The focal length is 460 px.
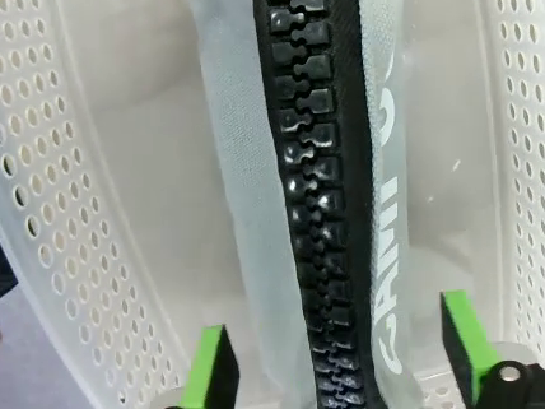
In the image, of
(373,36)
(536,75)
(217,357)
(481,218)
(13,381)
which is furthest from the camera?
(13,381)

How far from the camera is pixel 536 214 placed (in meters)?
0.182

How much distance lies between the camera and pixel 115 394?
181mm

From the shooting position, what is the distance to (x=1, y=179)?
143 mm

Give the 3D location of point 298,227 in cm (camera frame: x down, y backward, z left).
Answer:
(0.6, -11.4, -0.6)

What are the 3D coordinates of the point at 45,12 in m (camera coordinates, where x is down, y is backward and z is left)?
(-0.082, -0.173, 0.101)

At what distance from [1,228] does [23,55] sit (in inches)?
2.71

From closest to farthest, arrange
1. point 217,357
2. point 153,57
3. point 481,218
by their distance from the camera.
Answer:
point 217,357 → point 153,57 → point 481,218

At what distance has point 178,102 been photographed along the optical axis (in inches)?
7.71

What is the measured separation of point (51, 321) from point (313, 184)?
0.375ft

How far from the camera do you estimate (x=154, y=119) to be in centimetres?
19.9

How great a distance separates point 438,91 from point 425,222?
0.210 ft

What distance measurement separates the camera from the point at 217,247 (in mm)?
223

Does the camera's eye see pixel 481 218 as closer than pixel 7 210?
No

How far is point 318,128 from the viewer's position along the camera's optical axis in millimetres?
105

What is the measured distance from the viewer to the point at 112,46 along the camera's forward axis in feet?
0.610

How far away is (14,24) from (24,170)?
0.057 m

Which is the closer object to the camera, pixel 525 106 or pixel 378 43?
pixel 378 43

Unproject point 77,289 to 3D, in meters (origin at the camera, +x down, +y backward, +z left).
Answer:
(0.034, -0.175, 0.080)

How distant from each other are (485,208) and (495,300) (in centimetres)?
5.9

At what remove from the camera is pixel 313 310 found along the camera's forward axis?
0.404 feet

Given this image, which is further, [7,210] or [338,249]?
[7,210]

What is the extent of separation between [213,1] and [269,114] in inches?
1.55
